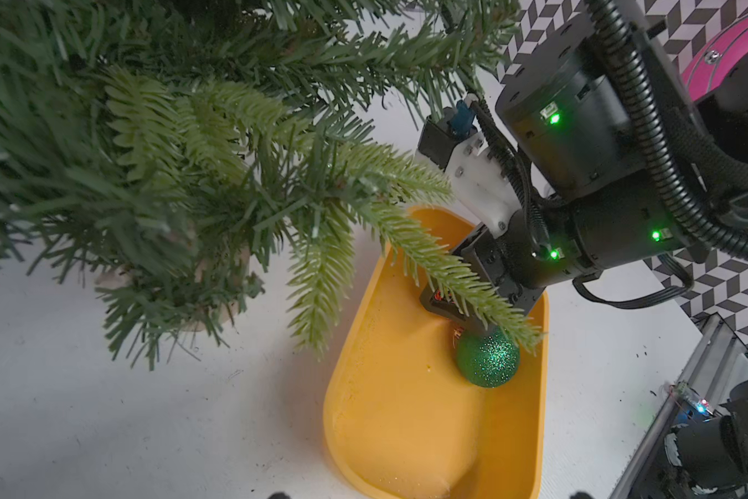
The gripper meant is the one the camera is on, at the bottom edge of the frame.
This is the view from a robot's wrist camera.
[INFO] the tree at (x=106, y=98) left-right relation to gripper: left
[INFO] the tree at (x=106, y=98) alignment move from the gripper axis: 7.7 centimeters to the left / 8.5 centimeters up
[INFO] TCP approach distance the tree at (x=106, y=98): 4.6 centimeters
